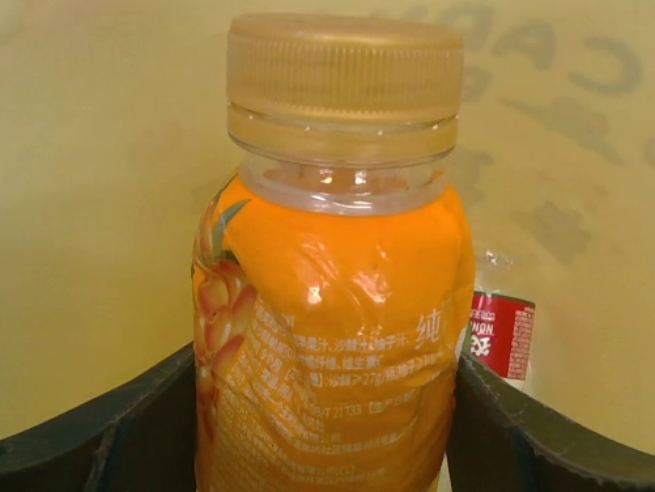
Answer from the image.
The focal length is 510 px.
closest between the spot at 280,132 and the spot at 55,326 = The spot at 280,132.
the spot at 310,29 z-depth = 8.2 centimetres.
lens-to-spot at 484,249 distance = 26.7 centimetres.
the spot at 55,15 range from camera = 10.3 centimetres.
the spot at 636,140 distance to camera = 15.2 centimetres.
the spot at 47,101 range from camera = 11.5 centimetres.
